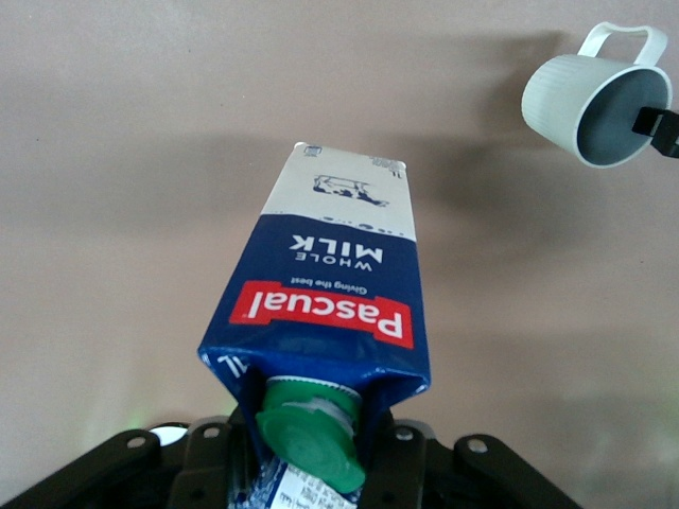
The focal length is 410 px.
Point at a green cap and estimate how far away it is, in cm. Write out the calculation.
Position in the image: (300, 428)
Endpoints: (265, 395), (355, 447)
Size in the image = √((355 - 265)² + (447 - 395)²) = 104 px
Actual size ≈ 2.7 cm
Depth = focal length · actual size / size in the image = 410 · 2.7 / 104 = 10.6 cm
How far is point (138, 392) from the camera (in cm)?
63.5
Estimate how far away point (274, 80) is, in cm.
43.0
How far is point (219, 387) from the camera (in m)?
0.63
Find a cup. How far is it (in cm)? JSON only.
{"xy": [584, 100], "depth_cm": 32.6}
